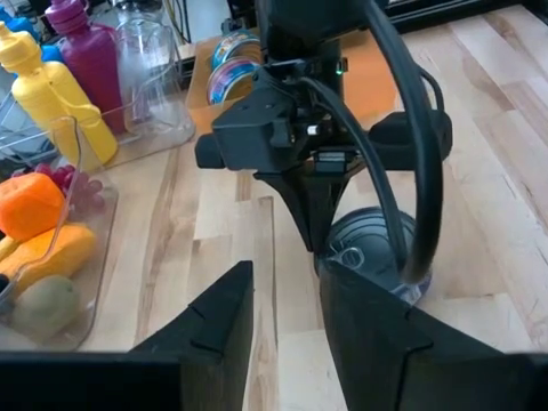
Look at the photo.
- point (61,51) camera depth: 46.9 cm.
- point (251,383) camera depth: 27.6 cm.
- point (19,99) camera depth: 42.4 cm.
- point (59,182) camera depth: 42.4 cm.
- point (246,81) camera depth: 42.9 cm.
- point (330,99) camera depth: 21.6 cm.
